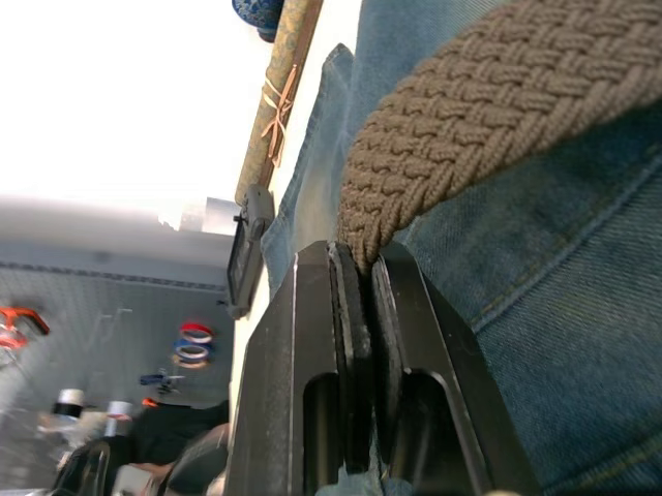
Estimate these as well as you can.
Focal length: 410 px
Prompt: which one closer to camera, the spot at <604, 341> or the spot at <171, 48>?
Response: The spot at <604, 341>

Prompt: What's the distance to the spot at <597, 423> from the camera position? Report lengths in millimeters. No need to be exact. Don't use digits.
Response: Ninety-one millimetres

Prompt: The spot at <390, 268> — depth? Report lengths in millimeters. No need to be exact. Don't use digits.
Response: Seventy-two millimetres

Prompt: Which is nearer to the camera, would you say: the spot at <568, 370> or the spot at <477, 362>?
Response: The spot at <477, 362>

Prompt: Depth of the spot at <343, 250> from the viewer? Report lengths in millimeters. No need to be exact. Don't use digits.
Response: Seventy-nine millimetres

